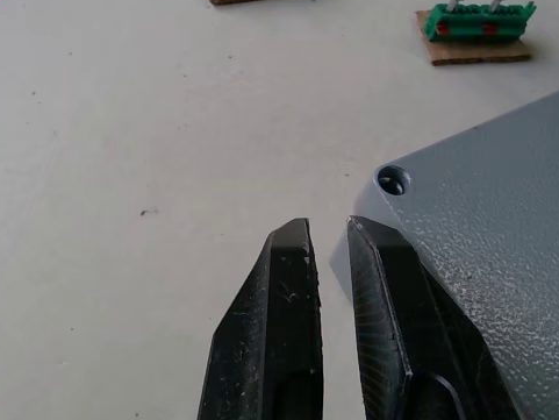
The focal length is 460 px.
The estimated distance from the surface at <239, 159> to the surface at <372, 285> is 9.9 centimeters.
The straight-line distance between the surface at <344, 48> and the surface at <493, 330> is 14.6 centimeters.
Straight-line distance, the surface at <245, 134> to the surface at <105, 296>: 7.5 centimeters.
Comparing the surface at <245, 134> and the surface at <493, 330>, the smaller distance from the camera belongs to the surface at <493, 330>.
